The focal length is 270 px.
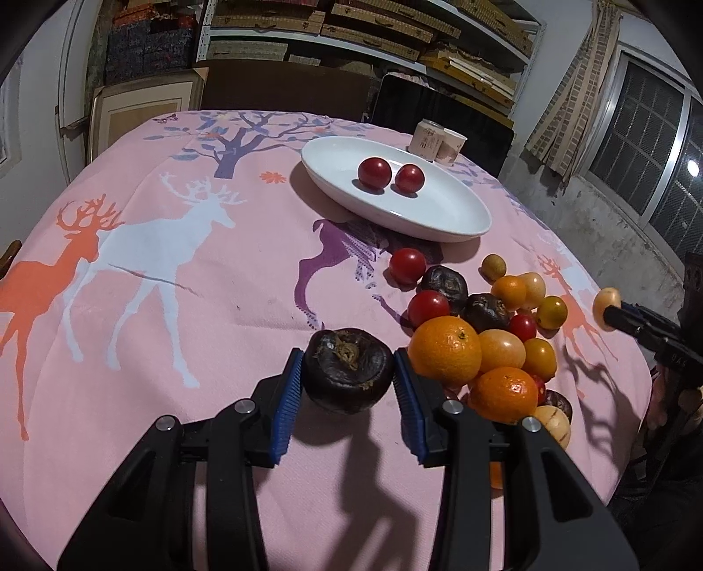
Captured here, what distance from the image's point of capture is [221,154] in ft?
1.031

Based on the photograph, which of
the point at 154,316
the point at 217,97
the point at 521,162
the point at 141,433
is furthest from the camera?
the point at 521,162

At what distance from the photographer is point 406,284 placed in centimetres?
22.0

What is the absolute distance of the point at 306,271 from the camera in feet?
0.662

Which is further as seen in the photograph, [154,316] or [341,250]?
[341,250]

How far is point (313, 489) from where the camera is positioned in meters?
0.099

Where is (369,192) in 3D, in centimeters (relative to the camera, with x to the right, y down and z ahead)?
(2.7, -11.6, 31.0)

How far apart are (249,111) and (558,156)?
1556 millimetres

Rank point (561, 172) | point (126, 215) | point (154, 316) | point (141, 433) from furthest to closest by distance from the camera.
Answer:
1. point (561, 172)
2. point (126, 215)
3. point (154, 316)
4. point (141, 433)

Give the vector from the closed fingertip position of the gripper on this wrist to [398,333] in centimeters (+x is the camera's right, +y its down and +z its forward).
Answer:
(3.5, -0.4, 5.4)

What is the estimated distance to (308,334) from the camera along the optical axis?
16.3 centimetres

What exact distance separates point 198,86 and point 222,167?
108.8 centimetres

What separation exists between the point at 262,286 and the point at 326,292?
4.6 cm

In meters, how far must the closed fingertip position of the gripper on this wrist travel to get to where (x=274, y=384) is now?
0.047

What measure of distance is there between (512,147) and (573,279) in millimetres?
1666

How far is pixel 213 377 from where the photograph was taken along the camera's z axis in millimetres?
123

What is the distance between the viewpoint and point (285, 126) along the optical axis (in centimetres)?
47.1

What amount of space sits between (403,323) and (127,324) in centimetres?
18.7

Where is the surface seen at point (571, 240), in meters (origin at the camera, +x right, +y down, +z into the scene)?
(1.306, -0.283, 1.156)

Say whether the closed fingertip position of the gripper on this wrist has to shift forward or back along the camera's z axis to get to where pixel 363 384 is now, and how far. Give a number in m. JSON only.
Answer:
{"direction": "back", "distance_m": 0.028}

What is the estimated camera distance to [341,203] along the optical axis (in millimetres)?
251

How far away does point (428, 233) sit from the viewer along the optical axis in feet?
0.777

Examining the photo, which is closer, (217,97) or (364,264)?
(364,264)

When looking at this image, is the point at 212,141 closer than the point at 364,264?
No

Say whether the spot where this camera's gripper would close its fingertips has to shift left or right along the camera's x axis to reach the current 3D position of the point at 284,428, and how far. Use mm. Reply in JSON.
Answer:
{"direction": "left", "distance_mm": 20}

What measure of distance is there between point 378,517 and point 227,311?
0.474 feet

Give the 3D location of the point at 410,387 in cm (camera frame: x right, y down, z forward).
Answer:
(2.2, 3.5, 9.0)
